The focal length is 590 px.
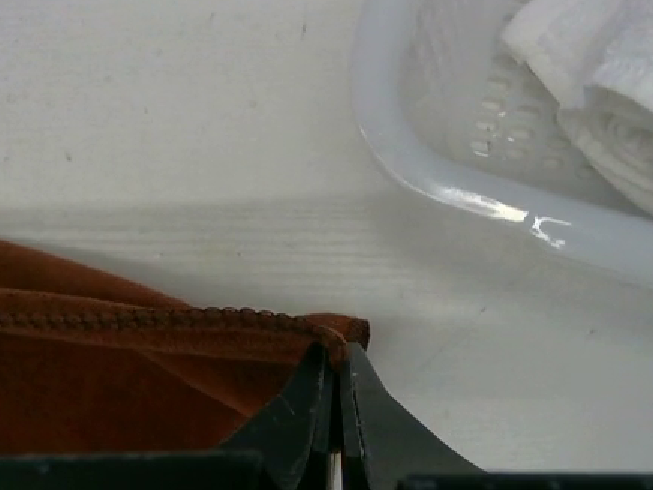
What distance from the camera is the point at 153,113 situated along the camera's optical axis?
28.0cm

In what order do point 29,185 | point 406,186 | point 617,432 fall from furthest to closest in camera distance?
1. point 29,185
2. point 617,432
3. point 406,186

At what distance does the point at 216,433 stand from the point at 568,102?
0.606 feet

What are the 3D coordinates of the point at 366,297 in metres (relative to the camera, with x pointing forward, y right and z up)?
(0.265, 0.018, -0.024)

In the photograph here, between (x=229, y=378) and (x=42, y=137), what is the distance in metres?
0.151

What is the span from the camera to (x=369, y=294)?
0.265 metres

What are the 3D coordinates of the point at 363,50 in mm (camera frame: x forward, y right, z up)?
(171, 11, 55)

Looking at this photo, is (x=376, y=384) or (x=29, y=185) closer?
(x=376, y=384)

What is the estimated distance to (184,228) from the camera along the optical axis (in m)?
0.274

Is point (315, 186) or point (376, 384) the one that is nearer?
point (376, 384)

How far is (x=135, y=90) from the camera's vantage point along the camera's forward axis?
0.281 m

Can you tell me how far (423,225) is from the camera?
26.6cm

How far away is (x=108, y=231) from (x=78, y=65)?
3.15 inches

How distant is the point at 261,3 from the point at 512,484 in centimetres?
28.1

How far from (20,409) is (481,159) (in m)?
0.224

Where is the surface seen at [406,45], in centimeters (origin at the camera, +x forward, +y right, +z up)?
(17.2, 2.3, 5.7)

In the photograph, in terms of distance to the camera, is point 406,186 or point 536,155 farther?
point 536,155

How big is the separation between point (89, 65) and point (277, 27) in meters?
0.090

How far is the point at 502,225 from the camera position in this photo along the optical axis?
162 millimetres

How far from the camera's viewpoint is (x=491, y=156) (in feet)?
0.865

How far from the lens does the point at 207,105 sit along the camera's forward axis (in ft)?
0.913

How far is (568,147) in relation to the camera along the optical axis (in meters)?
0.261

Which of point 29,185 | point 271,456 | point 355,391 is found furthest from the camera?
point 29,185
